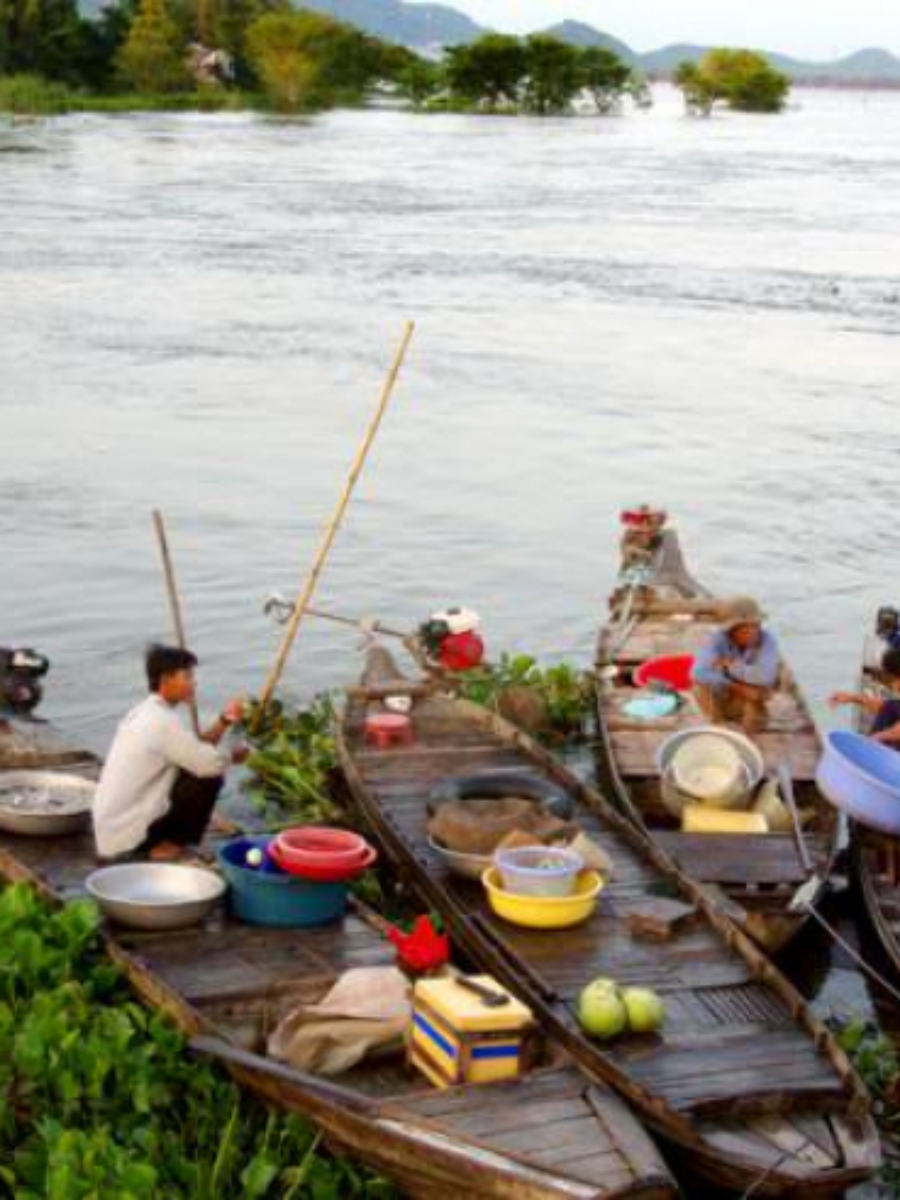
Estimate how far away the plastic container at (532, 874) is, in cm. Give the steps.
Edge pixels: (492, 869), (584, 869)
True size ≈ 39.5 cm
Apparent size = 584 − 492 = 92 px
Focal length ≈ 1760 px
Distance from the camera = focal length × true size / apparent size = 1760 × 39.5 / 92 = 755.7 cm
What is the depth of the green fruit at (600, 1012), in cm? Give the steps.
Edge pixels: (602, 977), (602, 1040)
True size ≈ 24.1 cm
Apparent size = 1040 − 977 = 63 px
Distance from the camera = focal length × true size / apparent size = 1760 × 24.1 / 63 = 673.3 cm
